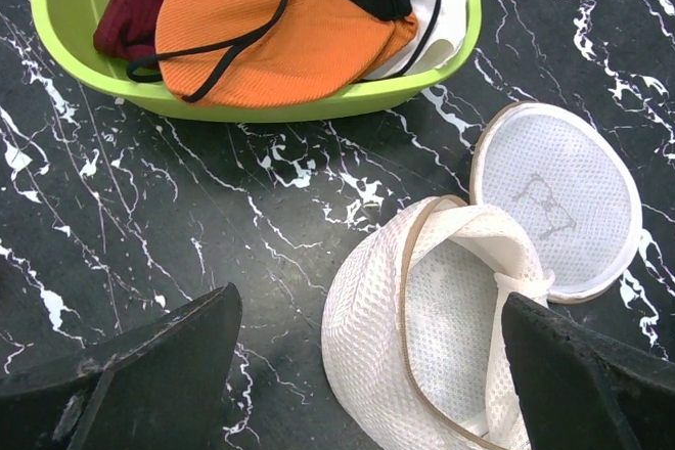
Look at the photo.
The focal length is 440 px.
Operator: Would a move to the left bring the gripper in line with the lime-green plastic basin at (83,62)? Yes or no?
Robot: yes
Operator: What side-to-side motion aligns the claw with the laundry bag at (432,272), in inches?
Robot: 1.8 in to the right
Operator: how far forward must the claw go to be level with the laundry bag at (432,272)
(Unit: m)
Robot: 0.119 m
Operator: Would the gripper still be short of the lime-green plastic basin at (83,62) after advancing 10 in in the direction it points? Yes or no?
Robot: no
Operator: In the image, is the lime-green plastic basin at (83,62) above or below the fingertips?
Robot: above
